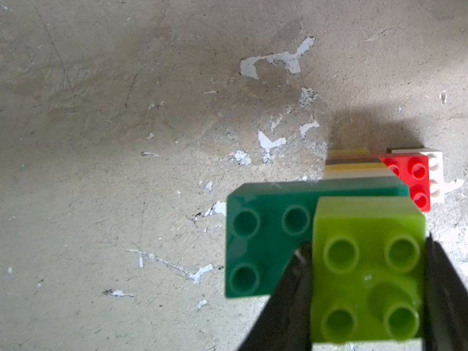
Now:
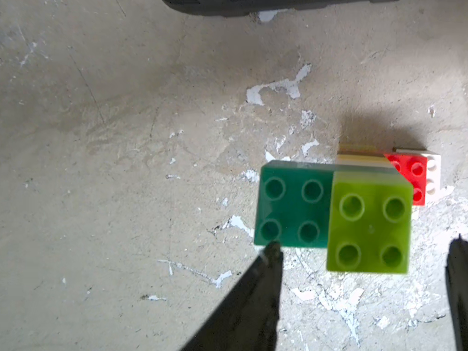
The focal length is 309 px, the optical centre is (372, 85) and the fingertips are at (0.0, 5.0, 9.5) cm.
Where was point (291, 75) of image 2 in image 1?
[291, 48]
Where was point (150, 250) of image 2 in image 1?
[118, 238]
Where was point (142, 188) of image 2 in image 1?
[112, 166]
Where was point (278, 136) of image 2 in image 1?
[273, 115]
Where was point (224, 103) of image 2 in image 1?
[213, 74]
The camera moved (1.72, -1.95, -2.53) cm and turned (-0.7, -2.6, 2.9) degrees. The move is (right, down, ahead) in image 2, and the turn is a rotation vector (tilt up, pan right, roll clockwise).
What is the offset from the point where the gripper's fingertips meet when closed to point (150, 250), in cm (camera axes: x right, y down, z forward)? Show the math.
In image 1: (118, 238)
Lens distortion: small, but non-square pixels can throw off triangulation
Estimated depth ≈ 24.9 cm
Right of the camera ≈ -17.8 cm
Down from the camera ≈ 12.5 cm
From the fingertips = (right, down, depth) − fingertips = (-17.8, 12.5, 24.9) − (0.0, 5.0, 9.5) = (-17.8, 7.5, 15.4) cm
If I closed now, would that point be between the fingertips? no
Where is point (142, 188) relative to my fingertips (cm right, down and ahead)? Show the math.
In image 1: (112, 166)
Lens distortion: small, but non-square pixels can throw off triangulation
Estimated depth ≈ 25.3 cm
Right of the camera ≈ -18.8 cm
Down from the camera ≈ 8.0 cm
From the fingertips = (right, down, depth) − fingertips = (-18.8, 8.0, 25.3) − (0.0, 5.0, 9.5) = (-18.8, 3.0, 15.8) cm
If I closed now, would that point be between the fingertips? no
